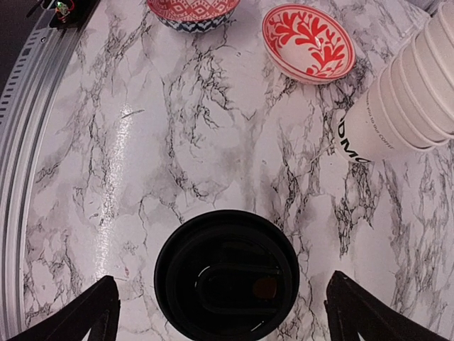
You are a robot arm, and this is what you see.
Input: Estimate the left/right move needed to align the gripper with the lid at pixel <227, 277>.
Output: About 0.2 centimetres right, I think.
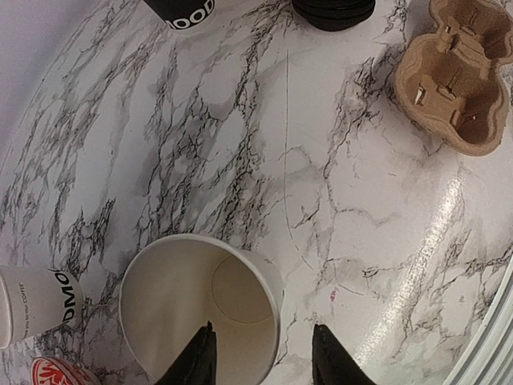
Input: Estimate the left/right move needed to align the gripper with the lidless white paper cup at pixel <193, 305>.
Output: About 4.9 centimetres left, I think.
